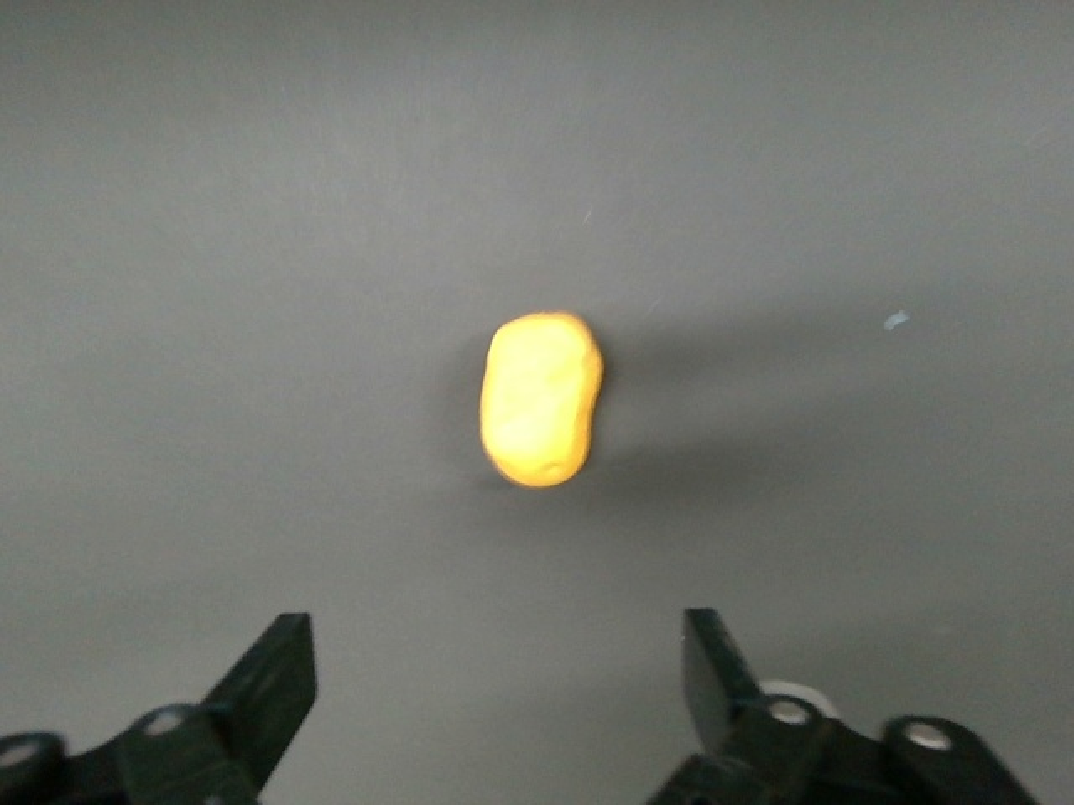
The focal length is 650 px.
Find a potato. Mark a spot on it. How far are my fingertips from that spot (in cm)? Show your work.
Where the fingertips would meet: pixel (501, 655), depth ≈ 16.4 cm
Potato: pixel (541, 399), depth ≈ 32.4 cm
Forward = object depth - fingertip depth = 32.4 - 16.4 = 16.0 cm
Right of the fingertips ≈ 1.0 cm
Down from the fingertips ≈ -6.7 cm
Distance = √(forward² + right² + down²) = √(16.0² + 1.0² + (-6.7)²) = 17.4 cm
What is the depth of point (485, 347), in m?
0.358
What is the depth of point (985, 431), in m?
0.366
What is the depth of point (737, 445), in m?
0.370
